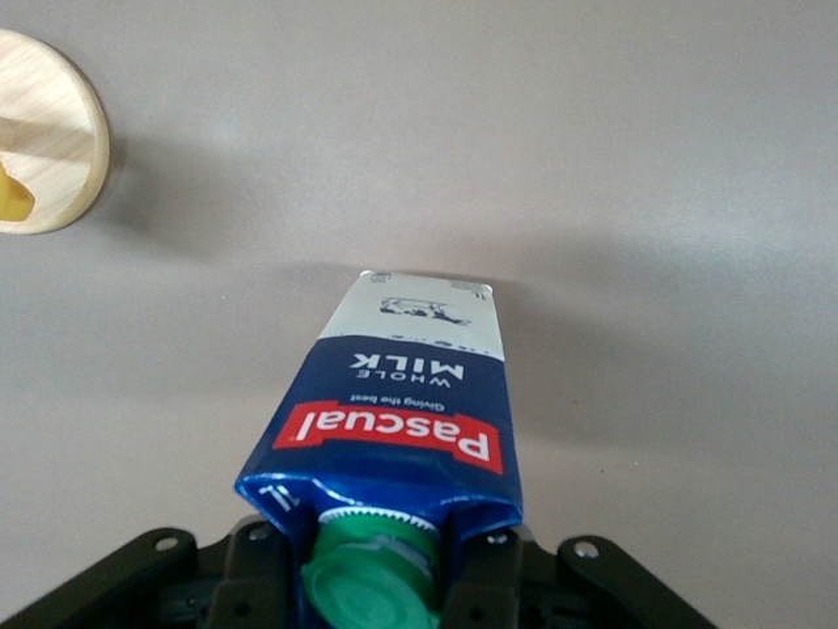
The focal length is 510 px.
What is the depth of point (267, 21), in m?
0.323
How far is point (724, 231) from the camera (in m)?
0.343
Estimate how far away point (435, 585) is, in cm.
11.0
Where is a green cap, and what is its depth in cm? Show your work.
Location: (368, 575)
Endpoints: (303, 571), (435, 571)
Apparent span = 435 - 303 = 132 px
Actual span ~ 2.9 cm
Depth = focal length * actual span / apparent span = 510 * 2.9 / 132 = 11.2 cm
